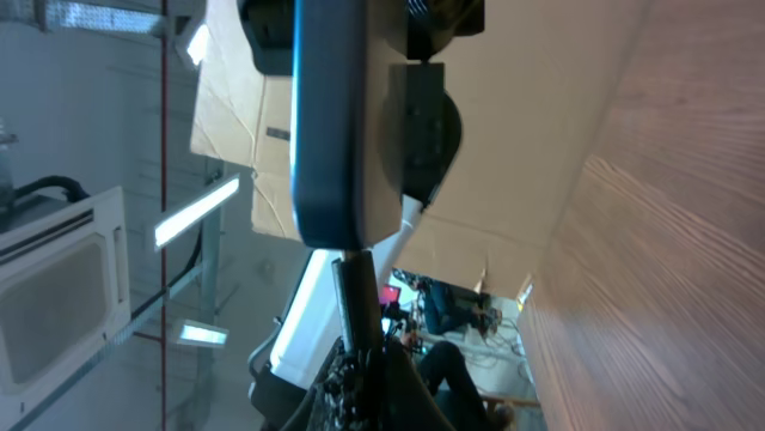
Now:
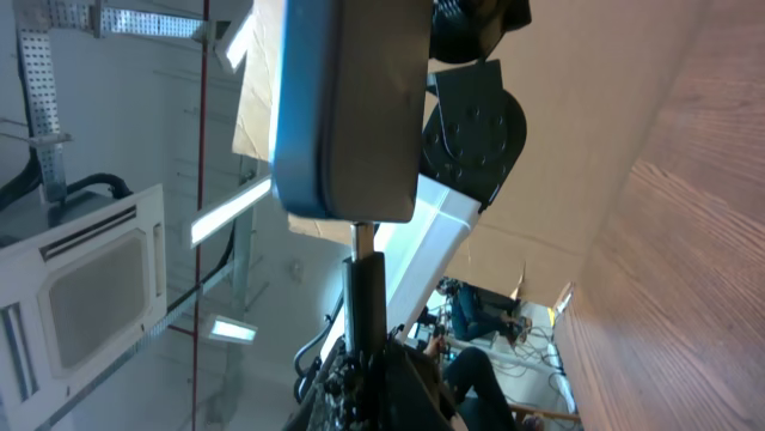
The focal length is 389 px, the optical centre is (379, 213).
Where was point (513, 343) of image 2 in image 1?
[484, 334]
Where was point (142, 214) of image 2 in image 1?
[101, 218]
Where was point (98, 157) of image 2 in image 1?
[50, 159]
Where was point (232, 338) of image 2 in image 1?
[202, 342]
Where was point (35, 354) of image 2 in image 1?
out of view
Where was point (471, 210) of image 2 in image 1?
[413, 209]
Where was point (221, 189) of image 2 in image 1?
[186, 190]
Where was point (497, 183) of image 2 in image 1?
[435, 183]
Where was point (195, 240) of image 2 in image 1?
[159, 243]
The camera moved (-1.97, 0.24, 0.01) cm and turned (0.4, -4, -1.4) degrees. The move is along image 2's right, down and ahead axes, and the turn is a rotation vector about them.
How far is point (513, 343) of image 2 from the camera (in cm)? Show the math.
Same point in image 1: (484, 334)
Lens distortion: small
With the camera's turn undone = (484, 334) rotated by (-0.4, 4, 1.4) degrees = (511, 343)
Disparity in x = 511 − 513 = -2 px, too small to triangulate
Depth by eye ≈ 334.9 cm
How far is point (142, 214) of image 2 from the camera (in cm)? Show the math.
Same point in image 1: (101, 218)
Lens distortion: small
With the camera's turn undone = (101, 218) rotated by (-0.4, 4, 1.4) degrees = (140, 214)
Disparity in x = 140 − 142 = -2 px, too small to triangulate
Depth by eye ≈ 232.8 cm
